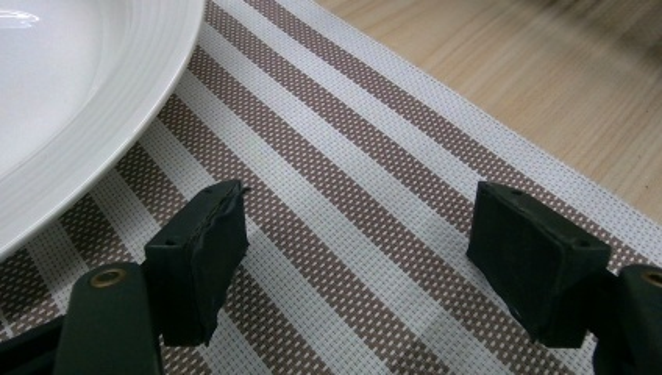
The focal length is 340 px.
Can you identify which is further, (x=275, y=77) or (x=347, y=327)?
(x=275, y=77)

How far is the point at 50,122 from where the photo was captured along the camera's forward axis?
124 millimetres

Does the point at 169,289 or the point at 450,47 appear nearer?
the point at 169,289

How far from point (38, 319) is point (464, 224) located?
12.8 centimetres

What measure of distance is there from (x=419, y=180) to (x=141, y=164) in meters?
0.098

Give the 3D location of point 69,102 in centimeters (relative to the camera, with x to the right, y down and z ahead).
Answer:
(-10.0, -3.3, 12.8)

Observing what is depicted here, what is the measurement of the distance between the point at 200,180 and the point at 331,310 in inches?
2.44

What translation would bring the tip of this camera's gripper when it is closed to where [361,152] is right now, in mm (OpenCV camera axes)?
(1, -20, 8)

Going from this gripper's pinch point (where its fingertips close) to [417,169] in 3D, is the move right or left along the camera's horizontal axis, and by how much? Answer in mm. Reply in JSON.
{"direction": "right", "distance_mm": 21}

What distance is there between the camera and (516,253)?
74 mm

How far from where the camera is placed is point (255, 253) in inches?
4.07

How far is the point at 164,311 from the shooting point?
6.4 centimetres

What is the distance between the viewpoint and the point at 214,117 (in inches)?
5.11

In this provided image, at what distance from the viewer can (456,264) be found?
0.333 feet

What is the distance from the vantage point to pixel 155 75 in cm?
9.4

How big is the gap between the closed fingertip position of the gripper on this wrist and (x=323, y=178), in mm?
16

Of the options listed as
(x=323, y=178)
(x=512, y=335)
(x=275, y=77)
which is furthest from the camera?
(x=275, y=77)

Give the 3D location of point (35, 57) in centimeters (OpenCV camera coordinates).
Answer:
(-12.4, -5.5, 14.1)

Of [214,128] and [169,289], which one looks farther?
[214,128]

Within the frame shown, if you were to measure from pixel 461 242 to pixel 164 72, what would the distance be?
0.100m

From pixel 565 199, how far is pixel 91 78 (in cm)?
18.0

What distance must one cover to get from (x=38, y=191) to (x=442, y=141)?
11.9cm

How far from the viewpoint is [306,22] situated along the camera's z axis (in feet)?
0.520

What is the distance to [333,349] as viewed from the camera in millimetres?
90

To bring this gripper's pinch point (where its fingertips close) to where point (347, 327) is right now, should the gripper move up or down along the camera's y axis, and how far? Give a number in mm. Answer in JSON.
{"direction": "down", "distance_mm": 31}

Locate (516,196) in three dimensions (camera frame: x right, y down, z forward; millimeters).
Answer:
(44, 2, 80)

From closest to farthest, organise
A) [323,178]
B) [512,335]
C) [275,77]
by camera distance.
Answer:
[512,335] → [323,178] → [275,77]
